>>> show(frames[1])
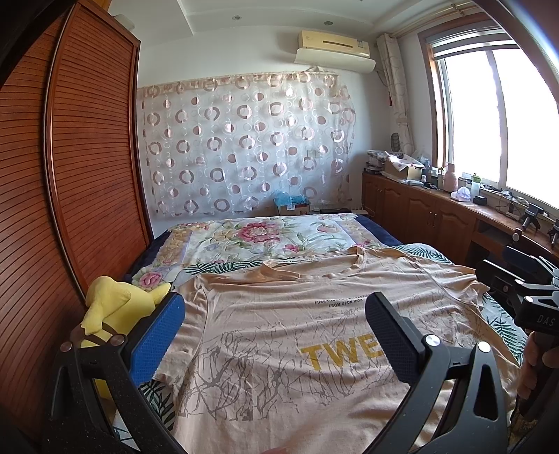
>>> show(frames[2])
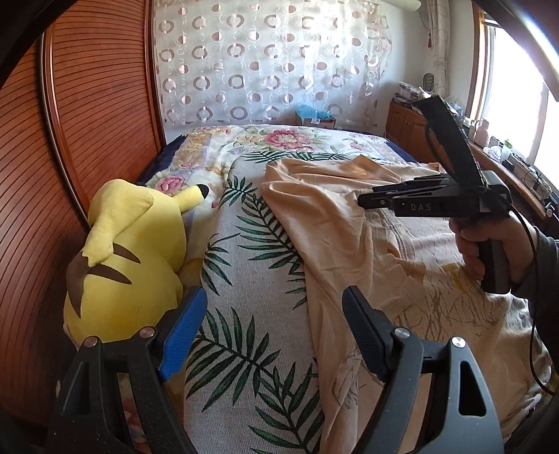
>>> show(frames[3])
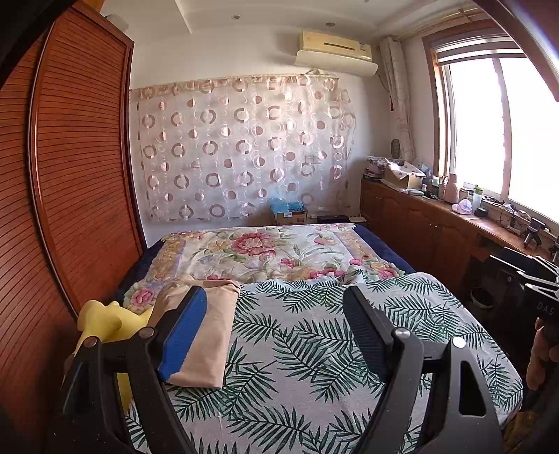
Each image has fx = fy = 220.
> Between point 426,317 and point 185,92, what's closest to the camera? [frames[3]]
point 426,317
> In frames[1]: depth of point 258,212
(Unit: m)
2.2
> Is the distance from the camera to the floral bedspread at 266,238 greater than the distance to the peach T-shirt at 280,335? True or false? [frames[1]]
true
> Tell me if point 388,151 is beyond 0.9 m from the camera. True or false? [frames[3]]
true
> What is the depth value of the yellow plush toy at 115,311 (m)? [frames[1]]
0.4
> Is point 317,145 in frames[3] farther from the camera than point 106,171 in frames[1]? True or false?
true
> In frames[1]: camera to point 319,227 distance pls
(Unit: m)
1.4
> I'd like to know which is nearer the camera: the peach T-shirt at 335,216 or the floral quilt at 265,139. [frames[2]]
peach T-shirt
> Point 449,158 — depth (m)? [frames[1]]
1.4
